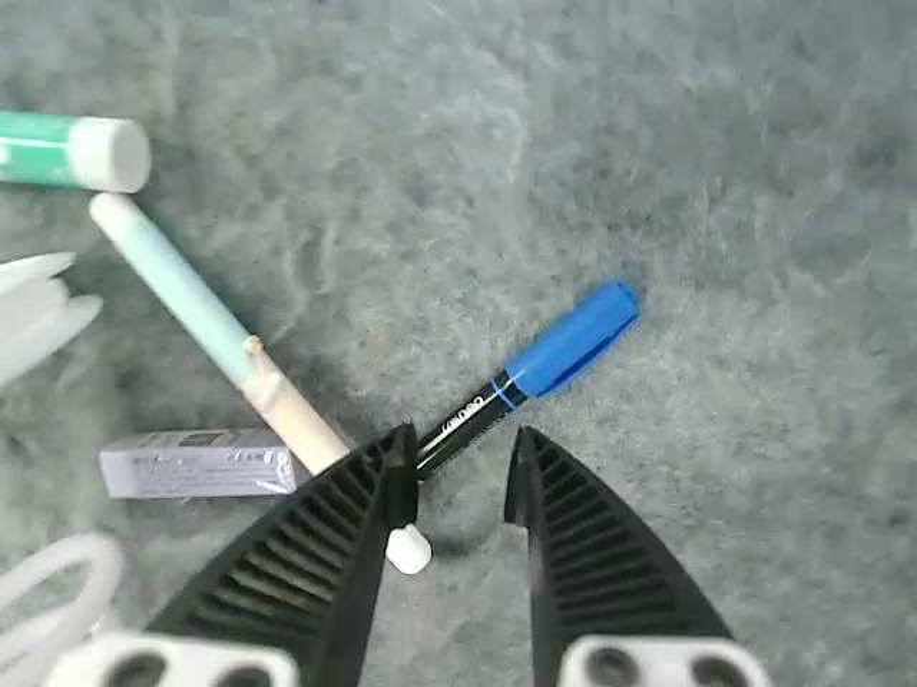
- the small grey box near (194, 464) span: 6 centimetres.
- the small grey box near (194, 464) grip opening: 2 centimetres.
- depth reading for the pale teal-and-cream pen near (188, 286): 19 centimetres.
